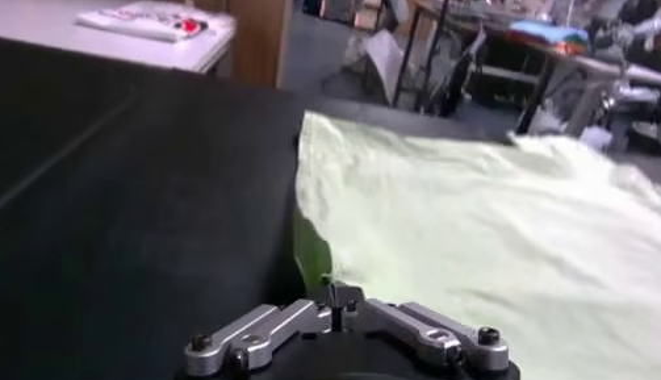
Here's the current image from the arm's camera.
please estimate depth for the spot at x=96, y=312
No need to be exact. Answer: 260 millimetres
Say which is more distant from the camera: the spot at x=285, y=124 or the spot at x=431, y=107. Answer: The spot at x=431, y=107
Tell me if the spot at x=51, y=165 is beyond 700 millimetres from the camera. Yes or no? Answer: No
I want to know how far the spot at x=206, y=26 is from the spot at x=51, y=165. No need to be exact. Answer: 663 millimetres
